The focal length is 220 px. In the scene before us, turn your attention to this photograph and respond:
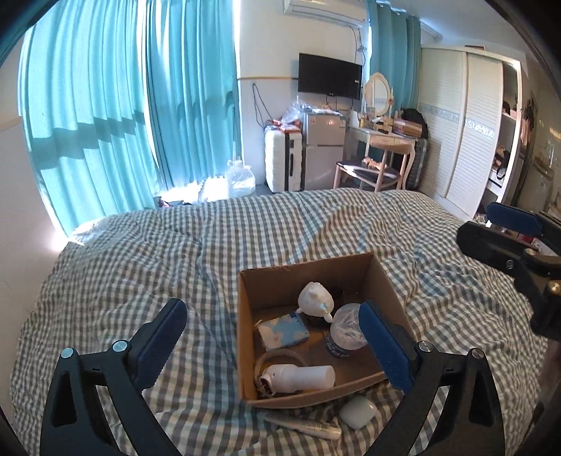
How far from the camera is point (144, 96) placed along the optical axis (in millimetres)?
1438

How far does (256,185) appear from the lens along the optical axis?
7.588ft

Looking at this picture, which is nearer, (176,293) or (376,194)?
(176,293)

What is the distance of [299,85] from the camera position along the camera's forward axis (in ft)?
5.515

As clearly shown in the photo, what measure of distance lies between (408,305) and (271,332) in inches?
10.49

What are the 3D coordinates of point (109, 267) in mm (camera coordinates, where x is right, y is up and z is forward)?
(-344, -56, 360)

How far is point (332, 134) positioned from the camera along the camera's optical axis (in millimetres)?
1778

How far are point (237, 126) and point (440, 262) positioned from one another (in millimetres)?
2109

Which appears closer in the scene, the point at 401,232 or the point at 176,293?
the point at 176,293

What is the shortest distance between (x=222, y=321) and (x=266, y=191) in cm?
190.7

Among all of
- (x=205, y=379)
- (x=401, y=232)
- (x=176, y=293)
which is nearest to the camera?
(x=205, y=379)

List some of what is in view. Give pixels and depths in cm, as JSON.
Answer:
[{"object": "bed", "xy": [140, 267], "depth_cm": 38.6}, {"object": "round lidded container", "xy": [345, 330], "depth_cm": 25.3}, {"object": "bottle", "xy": [298, 378], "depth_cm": 23.2}, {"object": "tissue pack", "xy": [283, 330], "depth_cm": 32.1}, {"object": "cardboard box", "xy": [382, 277], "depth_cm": 29.3}, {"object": "small case", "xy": [358, 411], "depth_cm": 22.0}]

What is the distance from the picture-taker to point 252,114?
6.132ft

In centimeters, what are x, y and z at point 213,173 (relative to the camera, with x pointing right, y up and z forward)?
(-64.2, 74.0, 222.6)

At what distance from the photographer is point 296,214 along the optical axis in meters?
0.581

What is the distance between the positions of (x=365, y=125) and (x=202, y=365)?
2.390 metres

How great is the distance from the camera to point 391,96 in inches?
71.03

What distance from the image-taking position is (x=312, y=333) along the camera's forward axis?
33.5 centimetres
